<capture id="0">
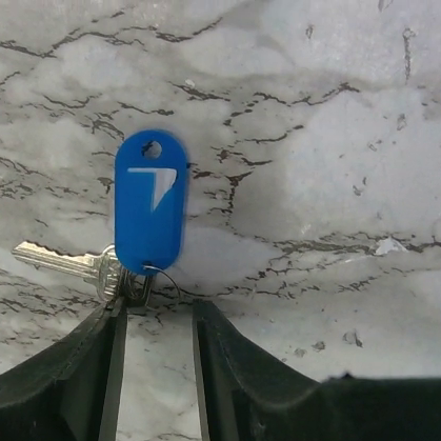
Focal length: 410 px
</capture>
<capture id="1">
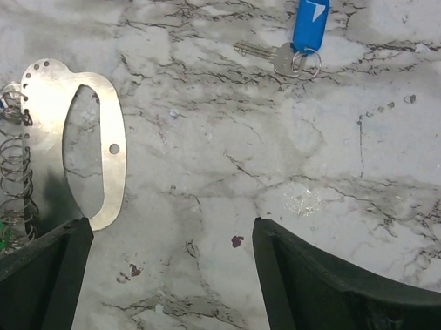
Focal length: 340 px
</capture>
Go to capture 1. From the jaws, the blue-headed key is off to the right as seen in the photo.
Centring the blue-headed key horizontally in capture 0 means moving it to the right.
